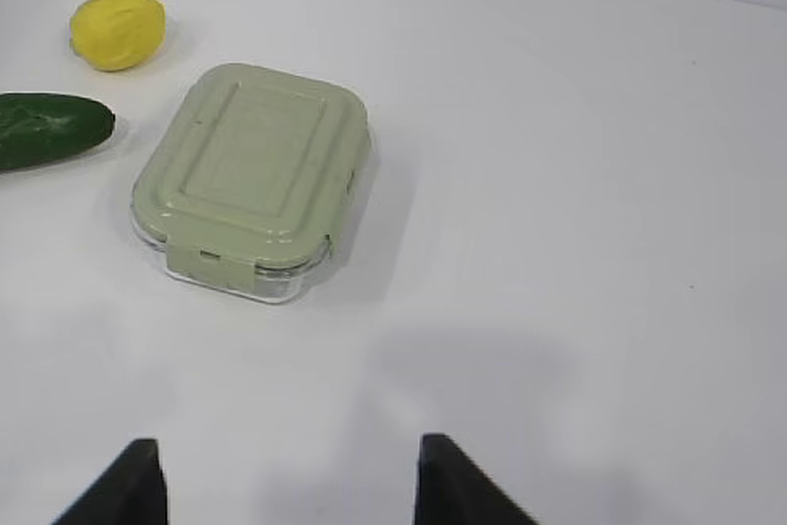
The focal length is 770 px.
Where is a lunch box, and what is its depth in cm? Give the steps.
Pixel: (256, 174)
Edge pixels: (157, 146), (347, 212)
Apparent size = sqrt((347 - 157)**2 + (212 - 146)**2) = 201 px
Actual size ~ 10.6 cm
Distance = focal length * actual size / apparent size = 770 * 10.6 / 201 = 40.6 cm
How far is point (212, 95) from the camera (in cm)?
42.2
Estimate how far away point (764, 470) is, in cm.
37.7
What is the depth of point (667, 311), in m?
0.429
